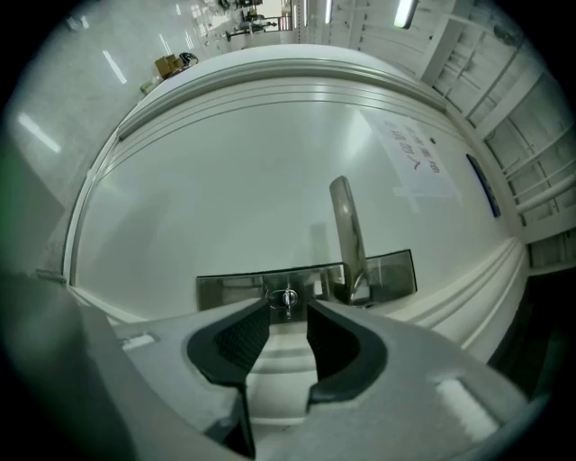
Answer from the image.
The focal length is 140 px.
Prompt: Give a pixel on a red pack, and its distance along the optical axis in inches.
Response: Not visible

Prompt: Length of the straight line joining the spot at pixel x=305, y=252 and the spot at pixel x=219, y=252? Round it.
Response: 5 in

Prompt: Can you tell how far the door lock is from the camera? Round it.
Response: 6 in

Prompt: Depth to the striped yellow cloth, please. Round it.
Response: No striped yellow cloth visible

